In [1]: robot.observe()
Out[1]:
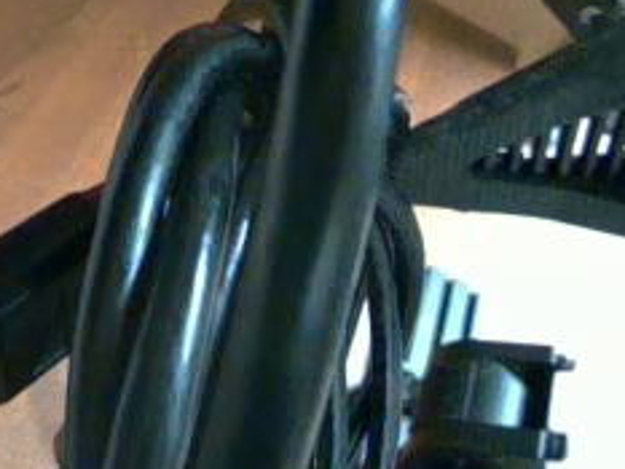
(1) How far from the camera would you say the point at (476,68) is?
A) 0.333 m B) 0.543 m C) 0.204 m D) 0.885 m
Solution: D)
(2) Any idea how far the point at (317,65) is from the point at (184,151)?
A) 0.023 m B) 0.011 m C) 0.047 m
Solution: A)
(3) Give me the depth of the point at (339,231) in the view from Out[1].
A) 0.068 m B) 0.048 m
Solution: A)
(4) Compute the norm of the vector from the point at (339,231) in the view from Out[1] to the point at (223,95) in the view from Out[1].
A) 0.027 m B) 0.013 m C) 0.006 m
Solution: A)
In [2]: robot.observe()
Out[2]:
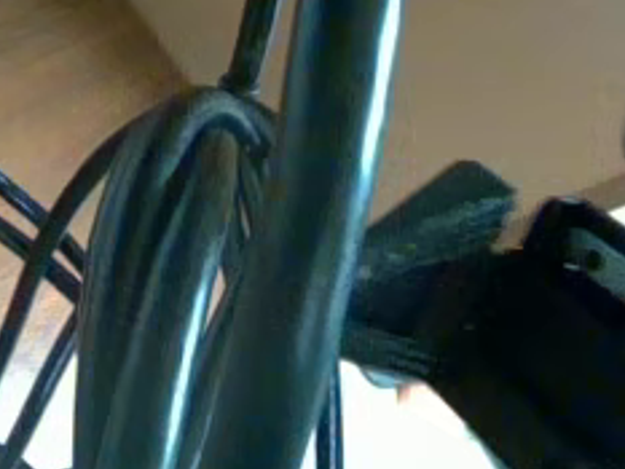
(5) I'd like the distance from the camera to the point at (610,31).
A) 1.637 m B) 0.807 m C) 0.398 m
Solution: B)
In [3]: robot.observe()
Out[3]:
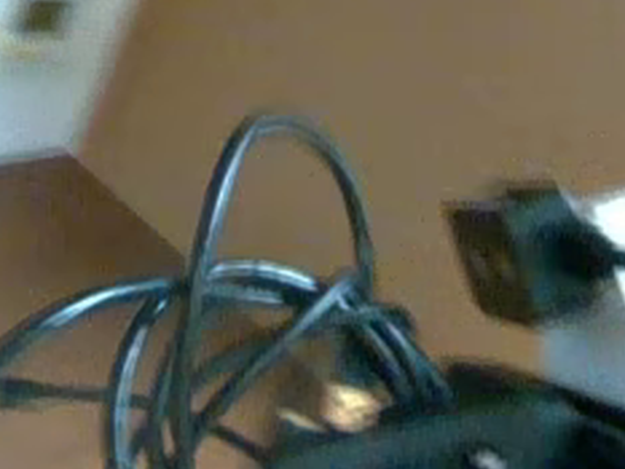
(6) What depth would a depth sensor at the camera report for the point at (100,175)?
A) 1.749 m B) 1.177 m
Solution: B)
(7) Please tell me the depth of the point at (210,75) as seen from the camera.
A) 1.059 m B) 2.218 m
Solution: A)
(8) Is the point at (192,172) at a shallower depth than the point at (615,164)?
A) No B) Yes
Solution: A)
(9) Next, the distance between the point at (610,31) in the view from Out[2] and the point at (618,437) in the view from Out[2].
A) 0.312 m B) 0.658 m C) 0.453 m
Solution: B)
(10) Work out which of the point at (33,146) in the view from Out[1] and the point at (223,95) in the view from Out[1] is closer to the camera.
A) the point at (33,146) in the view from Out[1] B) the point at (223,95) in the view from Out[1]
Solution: B)
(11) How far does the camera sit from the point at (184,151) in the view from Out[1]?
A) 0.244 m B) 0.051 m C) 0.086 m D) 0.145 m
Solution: C)
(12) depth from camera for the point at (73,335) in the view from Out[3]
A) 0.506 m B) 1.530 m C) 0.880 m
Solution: C)
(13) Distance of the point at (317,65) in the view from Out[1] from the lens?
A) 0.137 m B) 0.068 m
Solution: B)
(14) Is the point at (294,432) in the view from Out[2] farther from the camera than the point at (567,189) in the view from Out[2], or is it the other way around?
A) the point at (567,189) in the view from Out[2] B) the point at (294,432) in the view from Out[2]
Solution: A)
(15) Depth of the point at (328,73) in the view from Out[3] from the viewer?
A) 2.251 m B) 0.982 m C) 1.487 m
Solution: B)
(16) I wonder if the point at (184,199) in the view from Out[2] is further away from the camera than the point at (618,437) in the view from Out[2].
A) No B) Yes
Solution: A)
